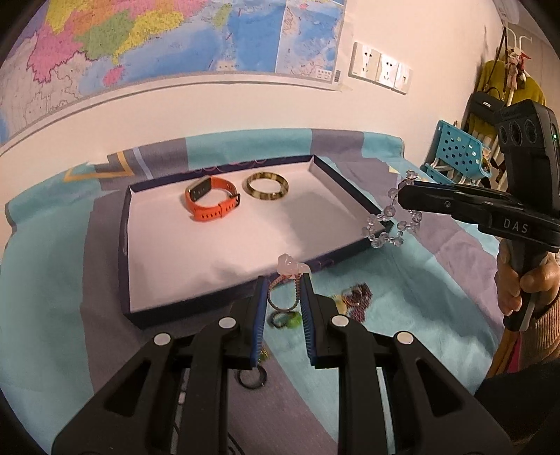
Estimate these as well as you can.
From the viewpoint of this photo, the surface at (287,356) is 0.15 m away.
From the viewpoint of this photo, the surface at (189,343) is 0.07 m away.
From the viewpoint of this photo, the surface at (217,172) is 0.29 m away.
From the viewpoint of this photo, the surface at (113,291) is 0.15 m away.
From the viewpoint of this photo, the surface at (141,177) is 0.30 m away.
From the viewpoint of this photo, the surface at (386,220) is 0.17 m away.
